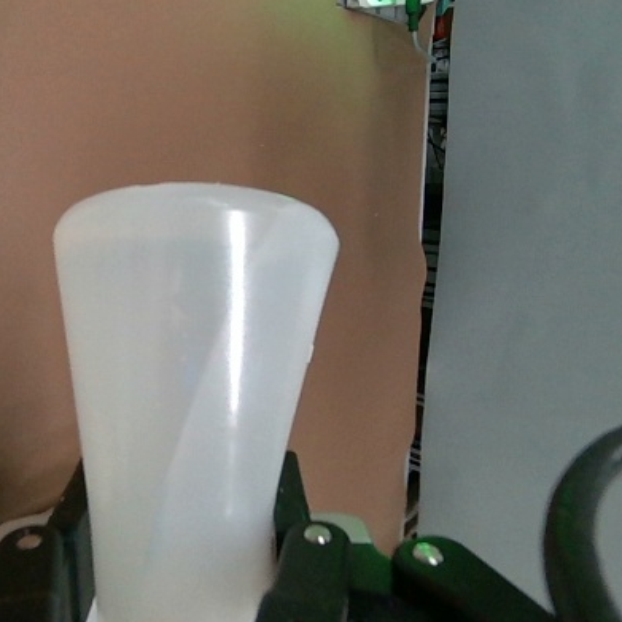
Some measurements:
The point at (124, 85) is 0.0cm above the table.
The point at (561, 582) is 30.9cm above the table.
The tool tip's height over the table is 22.1cm.
